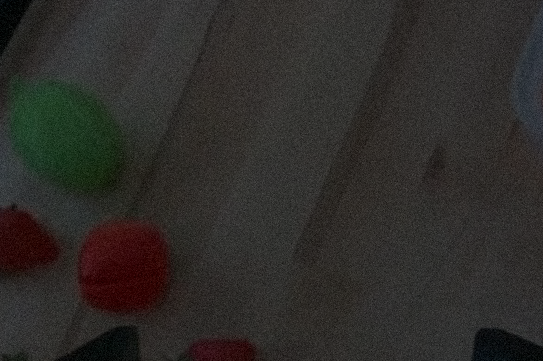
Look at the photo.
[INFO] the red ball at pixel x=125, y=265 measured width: 41 millimeters
